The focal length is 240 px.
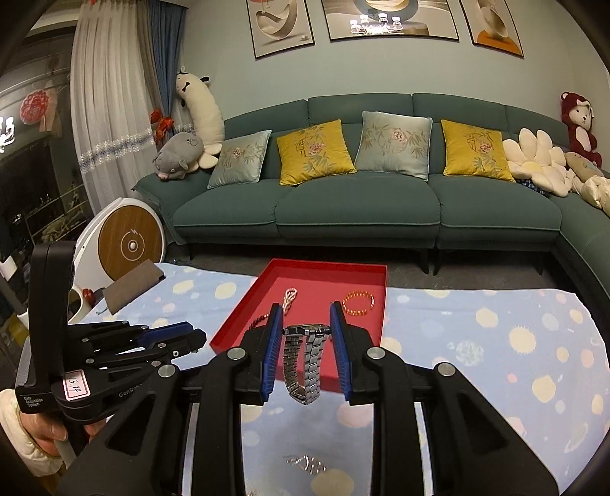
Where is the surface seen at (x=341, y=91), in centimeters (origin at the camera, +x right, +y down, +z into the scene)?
(24.7, -107.7, 135.4)

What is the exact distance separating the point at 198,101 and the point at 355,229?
170.3 cm

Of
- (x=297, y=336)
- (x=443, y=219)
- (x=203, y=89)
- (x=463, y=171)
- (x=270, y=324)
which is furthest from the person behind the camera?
(x=203, y=89)

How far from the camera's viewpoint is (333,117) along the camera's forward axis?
1.34 meters

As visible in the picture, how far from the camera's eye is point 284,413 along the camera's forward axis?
0.819 feet

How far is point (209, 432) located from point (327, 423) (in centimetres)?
26.1

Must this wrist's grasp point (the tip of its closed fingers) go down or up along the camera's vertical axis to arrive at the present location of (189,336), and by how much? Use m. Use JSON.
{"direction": "down", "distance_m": 0.040}

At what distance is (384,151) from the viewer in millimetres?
1120

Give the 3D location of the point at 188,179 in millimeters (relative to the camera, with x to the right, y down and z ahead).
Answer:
(-768, -445, 1366)

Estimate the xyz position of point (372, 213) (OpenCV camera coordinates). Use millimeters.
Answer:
(261, -131, 883)

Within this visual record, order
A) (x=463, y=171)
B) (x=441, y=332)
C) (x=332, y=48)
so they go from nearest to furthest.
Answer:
(x=441, y=332), (x=463, y=171), (x=332, y=48)

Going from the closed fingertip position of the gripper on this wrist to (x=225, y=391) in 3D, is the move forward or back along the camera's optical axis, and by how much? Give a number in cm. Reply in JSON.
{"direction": "back", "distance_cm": 7.2}

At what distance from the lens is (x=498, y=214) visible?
0.70 meters

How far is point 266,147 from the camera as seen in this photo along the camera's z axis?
4.775 ft

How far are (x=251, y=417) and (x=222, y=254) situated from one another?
1.33 metres

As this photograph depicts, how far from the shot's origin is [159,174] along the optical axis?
119.9 centimetres

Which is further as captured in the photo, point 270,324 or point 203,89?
point 203,89

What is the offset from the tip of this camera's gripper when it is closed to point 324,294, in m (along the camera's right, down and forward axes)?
(0.036, 0.055, 0.319)

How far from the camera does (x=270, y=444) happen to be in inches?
8.26

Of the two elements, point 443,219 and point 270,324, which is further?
point 443,219

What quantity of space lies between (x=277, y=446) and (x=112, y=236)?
1237mm

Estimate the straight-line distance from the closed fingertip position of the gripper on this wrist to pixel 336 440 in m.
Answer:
0.21

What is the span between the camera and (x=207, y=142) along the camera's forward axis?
1.63 metres

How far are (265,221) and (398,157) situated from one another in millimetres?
750

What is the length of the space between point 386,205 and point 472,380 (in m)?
0.74

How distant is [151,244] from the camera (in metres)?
1.17

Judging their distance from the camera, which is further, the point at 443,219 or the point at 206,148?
the point at 206,148
